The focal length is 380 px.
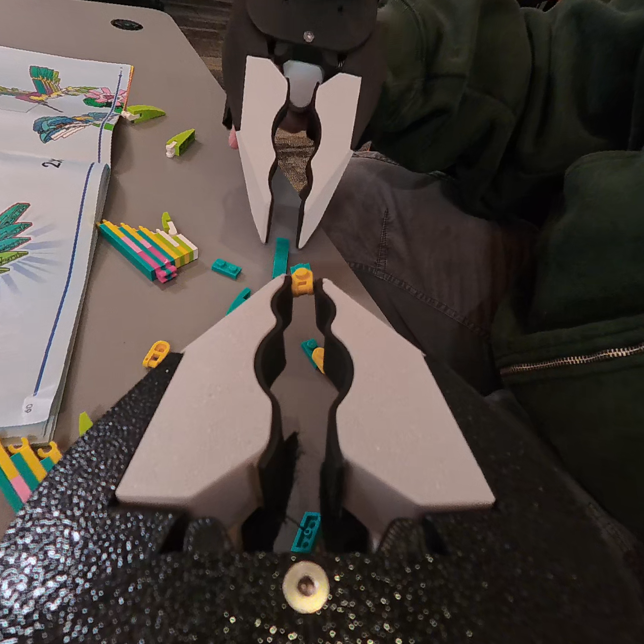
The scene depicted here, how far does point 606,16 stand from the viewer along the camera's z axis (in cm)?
30.4

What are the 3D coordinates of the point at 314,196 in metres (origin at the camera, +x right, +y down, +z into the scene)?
(-0.006, -0.075, 0.228)

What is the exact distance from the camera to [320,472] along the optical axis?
0.545 feet

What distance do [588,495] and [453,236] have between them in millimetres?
279

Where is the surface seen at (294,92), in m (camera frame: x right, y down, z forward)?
(-0.019, -0.147, 0.244)

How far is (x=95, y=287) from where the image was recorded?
19.7cm

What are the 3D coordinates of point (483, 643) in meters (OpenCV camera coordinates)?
(0.019, 0.038, 0.046)

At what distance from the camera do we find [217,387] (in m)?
0.084

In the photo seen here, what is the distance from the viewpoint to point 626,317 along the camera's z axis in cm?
26.1

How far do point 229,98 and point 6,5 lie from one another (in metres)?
0.409

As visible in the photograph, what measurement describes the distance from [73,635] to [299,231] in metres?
0.214

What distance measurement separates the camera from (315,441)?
175 mm

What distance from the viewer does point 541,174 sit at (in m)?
0.379

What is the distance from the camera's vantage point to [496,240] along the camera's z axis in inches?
17.79

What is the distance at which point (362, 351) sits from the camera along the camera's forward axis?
0.097 metres
